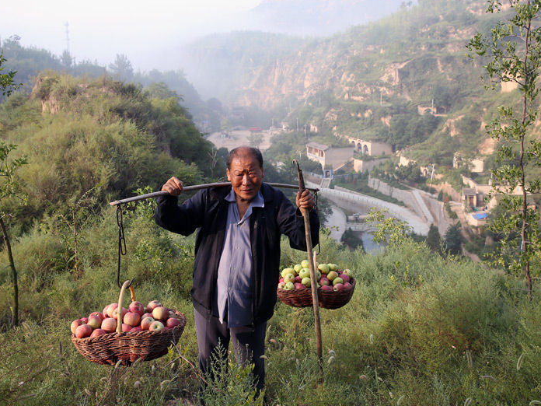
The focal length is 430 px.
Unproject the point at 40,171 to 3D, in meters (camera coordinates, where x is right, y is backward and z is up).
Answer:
(-5.48, -10.10, 0.75)

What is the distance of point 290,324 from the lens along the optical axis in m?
4.62

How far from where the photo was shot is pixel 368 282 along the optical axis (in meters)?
6.38

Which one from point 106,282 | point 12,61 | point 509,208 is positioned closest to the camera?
point 509,208

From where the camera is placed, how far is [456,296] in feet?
13.9

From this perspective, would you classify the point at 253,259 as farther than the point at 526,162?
No

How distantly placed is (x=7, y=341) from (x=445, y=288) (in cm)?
418

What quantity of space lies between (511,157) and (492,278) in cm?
187

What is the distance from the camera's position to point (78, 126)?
13589mm

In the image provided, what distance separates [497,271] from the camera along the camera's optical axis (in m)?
6.08

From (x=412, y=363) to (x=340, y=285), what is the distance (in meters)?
0.91

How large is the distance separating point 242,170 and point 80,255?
4863 mm

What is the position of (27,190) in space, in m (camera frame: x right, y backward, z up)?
(-5.42, -9.48, 0.29)

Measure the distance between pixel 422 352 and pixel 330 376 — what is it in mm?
845

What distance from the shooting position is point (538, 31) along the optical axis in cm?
462

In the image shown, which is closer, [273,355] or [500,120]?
[273,355]

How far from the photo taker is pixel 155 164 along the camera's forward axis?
45.2ft

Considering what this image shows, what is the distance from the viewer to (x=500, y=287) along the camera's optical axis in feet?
18.1

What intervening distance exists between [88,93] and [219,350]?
65.5 feet

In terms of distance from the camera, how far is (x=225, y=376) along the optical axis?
2.36m

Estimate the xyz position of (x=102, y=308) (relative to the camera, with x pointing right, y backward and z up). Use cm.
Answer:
(-197, -500, -123)

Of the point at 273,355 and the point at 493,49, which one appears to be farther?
the point at 493,49

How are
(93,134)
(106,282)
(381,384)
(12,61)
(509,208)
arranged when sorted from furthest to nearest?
1. (12,61)
2. (93,134)
3. (106,282)
4. (509,208)
5. (381,384)
